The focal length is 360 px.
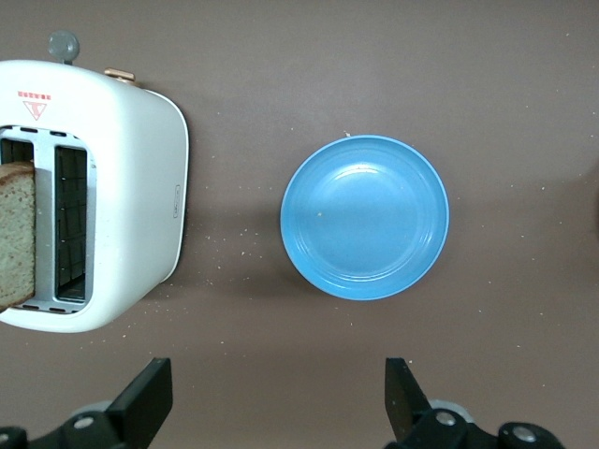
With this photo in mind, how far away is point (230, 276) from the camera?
0.467 meters

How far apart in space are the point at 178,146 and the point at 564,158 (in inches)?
18.00

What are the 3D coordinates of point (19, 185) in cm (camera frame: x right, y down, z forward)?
(-21.3, -3.2, 27.0)

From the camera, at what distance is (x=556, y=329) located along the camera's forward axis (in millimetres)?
485

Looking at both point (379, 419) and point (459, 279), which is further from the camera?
point (379, 419)

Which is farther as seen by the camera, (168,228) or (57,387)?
(57,387)

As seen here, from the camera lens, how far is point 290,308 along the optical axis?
1.563 ft

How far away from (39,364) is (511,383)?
650 mm

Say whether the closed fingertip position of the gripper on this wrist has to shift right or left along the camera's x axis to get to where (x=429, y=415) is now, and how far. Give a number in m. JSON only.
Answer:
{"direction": "right", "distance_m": 0.048}

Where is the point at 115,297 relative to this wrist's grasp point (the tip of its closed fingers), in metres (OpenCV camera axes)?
(-0.150, -0.003, 0.144)

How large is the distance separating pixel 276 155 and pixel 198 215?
0.399 ft

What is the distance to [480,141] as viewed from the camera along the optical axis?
0.435 meters

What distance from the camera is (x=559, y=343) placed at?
489mm

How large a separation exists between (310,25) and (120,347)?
473 mm

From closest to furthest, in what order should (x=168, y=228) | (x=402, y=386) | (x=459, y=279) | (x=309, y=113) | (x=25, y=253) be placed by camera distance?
(x=402, y=386), (x=25, y=253), (x=168, y=228), (x=309, y=113), (x=459, y=279)

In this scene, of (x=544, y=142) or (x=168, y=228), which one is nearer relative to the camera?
(x=168, y=228)

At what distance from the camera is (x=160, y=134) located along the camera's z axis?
34.2 centimetres

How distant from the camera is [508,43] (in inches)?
16.26

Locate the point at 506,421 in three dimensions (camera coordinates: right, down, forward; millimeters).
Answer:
(291, 275, 513)

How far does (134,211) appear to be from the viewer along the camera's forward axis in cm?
30.5

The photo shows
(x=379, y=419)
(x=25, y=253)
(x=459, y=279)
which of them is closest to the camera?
(x=25, y=253)

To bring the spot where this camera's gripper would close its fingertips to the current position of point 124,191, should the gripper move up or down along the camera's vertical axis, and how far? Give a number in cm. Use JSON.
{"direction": "up", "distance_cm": 9.2}

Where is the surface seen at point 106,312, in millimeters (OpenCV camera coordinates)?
(-168, 72, 308)

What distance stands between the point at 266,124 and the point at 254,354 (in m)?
0.301

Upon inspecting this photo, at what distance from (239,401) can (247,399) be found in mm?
12

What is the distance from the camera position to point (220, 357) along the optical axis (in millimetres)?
490

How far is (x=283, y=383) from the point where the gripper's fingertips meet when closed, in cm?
36.7
